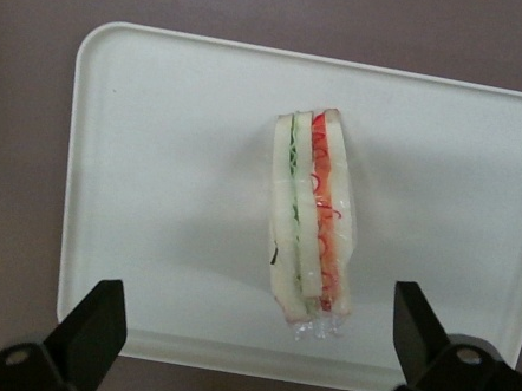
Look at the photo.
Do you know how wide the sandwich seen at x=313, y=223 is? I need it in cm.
About 5.6 cm, judging by the image.
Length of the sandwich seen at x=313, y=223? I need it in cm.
around 14.7 cm
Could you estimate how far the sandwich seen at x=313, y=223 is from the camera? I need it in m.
Approximately 0.299 m.
